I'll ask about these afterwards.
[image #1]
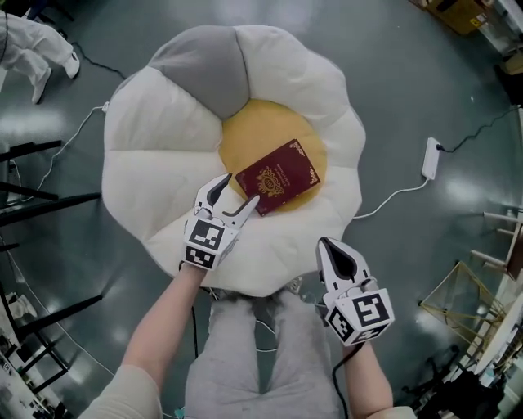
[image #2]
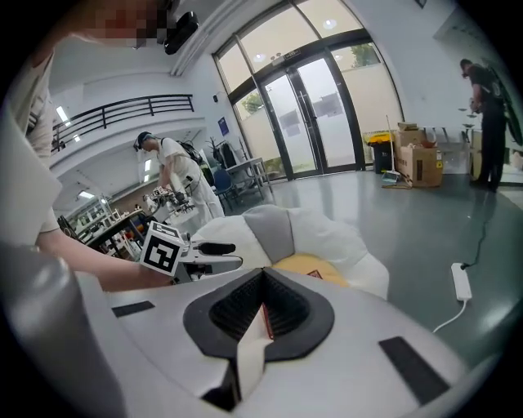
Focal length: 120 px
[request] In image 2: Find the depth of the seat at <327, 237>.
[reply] About 52 cm.
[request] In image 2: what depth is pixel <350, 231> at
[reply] Looks like 50 cm.
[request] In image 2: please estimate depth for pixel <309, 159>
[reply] Somewhere near 260 cm.
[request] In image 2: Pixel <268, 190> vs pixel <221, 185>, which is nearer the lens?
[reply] Pixel <221, 185>.
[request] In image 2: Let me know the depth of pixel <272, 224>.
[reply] I'd estimate 65 cm.
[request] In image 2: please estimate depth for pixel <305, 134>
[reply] Somewhere near 236 cm.
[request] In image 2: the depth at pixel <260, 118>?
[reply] Its depth is about 269 cm.
